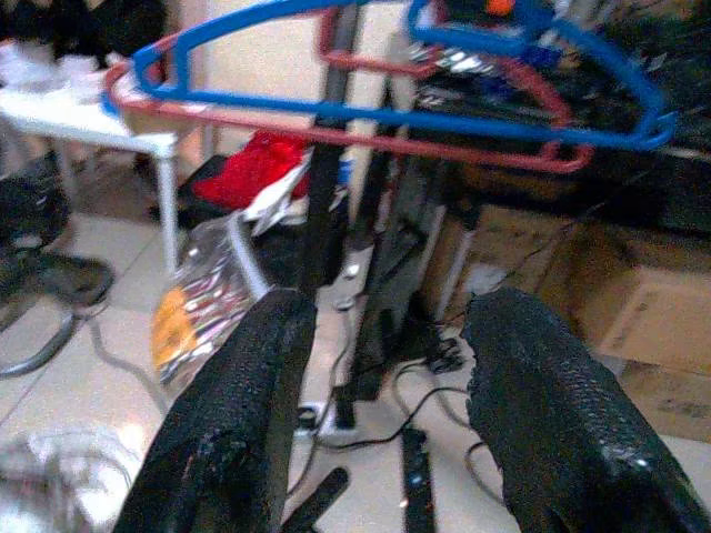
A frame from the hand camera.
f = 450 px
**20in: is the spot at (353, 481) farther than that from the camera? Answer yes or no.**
yes

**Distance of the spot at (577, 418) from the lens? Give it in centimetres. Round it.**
6cm

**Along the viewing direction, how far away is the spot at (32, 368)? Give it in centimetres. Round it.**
100cm

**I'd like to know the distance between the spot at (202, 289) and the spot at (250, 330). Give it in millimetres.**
1042mm

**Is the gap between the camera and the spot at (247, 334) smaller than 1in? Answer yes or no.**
no

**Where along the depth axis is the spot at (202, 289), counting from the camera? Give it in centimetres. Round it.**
106cm

